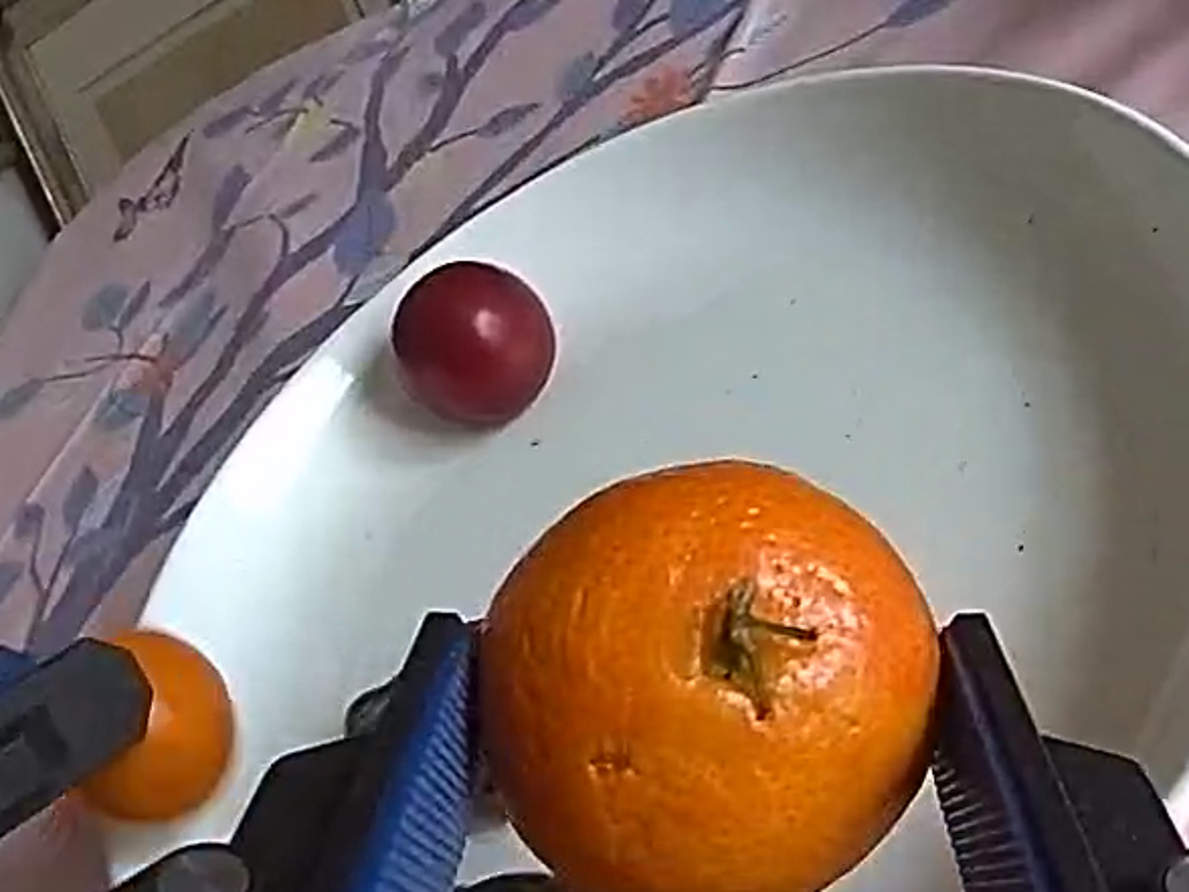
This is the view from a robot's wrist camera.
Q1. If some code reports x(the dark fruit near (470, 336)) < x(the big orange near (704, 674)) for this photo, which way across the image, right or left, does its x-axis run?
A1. Right.

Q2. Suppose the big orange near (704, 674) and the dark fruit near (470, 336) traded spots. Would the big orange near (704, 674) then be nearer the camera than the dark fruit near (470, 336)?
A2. No.

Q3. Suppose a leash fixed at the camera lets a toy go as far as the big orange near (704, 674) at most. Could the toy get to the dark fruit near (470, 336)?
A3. No.

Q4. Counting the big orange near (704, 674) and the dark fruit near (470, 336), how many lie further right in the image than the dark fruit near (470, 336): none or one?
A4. One.

